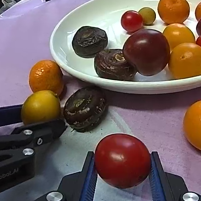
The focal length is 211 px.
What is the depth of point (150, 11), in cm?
27.4
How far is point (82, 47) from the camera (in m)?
0.237
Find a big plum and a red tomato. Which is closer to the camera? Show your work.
Big plum: at (147, 51), depth ≈ 16.9 cm
Red tomato: at (122, 161), depth ≈ 10.3 cm
Depths: 10.3 < 16.9
Closer: red tomato
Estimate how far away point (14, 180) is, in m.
0.106
